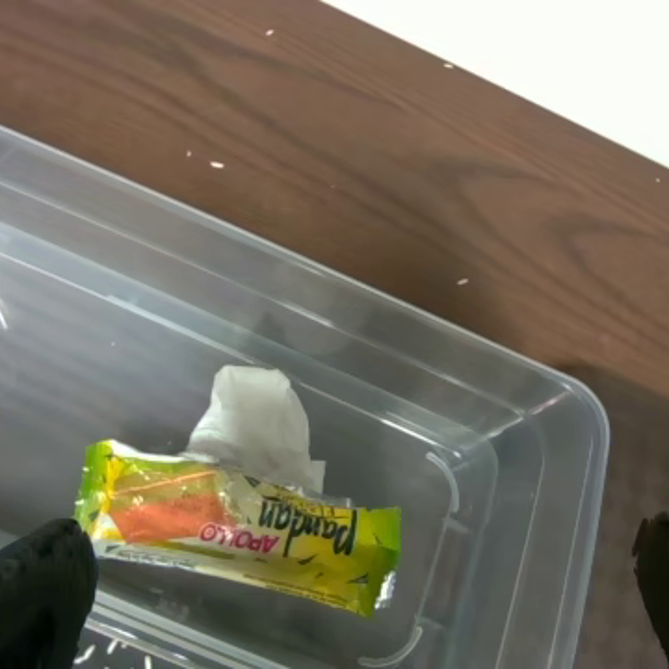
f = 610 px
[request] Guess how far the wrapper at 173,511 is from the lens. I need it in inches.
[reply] Depth: 9.8 inches.
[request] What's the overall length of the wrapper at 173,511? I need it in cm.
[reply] Probably 13.7 centimeters.
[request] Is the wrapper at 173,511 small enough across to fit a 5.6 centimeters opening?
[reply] yep
